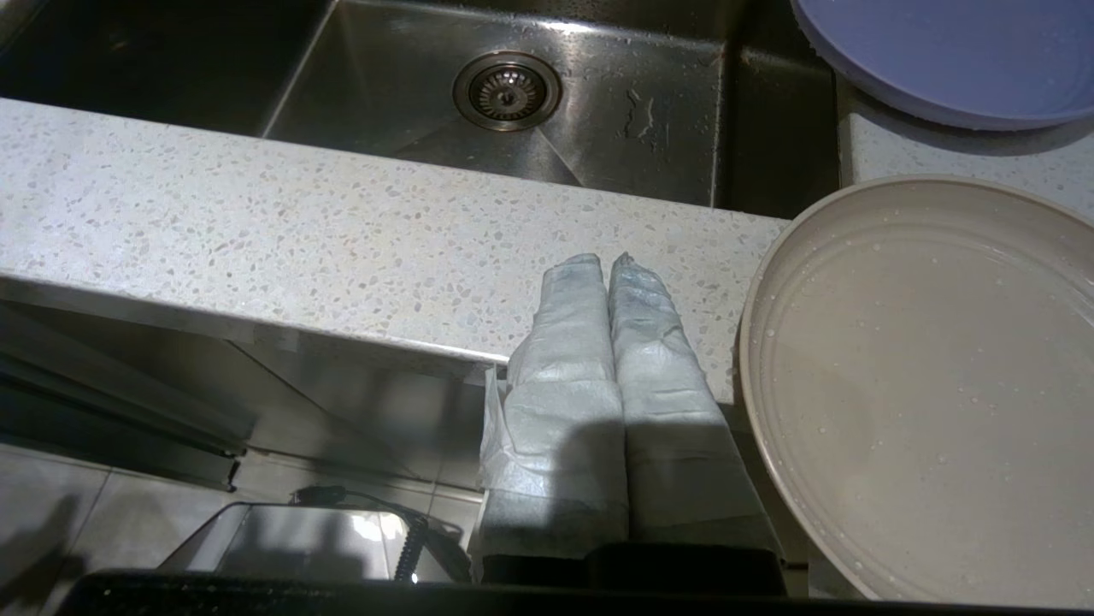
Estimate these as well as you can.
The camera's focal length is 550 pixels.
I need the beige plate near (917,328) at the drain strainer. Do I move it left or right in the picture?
left
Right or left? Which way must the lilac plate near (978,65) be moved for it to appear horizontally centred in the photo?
left
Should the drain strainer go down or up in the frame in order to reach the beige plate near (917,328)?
down
